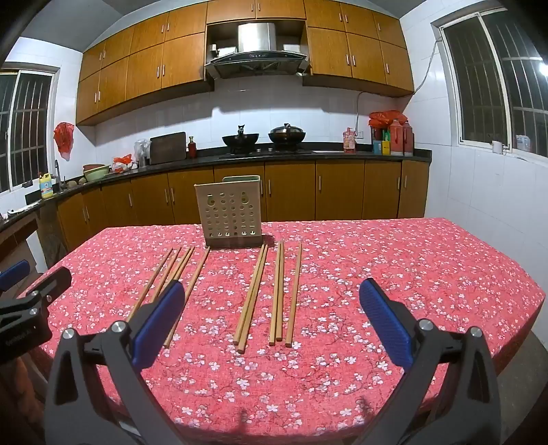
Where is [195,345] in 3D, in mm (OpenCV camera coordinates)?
(-94, 147, 210)

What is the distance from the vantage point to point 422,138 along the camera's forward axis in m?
1.598

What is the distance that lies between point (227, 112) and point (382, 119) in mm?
1570

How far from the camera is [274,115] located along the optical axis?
1.896 meters

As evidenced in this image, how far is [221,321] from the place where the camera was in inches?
9.91

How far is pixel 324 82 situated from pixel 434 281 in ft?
6.636

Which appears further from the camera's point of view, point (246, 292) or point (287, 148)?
point (287, 148)

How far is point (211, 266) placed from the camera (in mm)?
383

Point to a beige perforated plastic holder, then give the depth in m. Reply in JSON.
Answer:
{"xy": [231, 219], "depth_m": 0.435}

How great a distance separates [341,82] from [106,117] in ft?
8.491

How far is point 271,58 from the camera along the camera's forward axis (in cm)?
133.2

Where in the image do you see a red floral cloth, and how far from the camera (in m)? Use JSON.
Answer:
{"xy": [411, 260], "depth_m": 0.356}

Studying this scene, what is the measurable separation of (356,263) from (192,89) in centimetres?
205.4

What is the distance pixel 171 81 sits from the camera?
137.8 cm

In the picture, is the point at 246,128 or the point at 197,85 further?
the point at 246,128

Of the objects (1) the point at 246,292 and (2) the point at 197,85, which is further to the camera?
(2) the point at 197,85

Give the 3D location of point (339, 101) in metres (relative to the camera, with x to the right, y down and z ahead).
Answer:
(0.696, -1.283, 1.866)

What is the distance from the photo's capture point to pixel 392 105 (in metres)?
1.875

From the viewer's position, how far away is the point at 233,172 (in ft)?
4.962
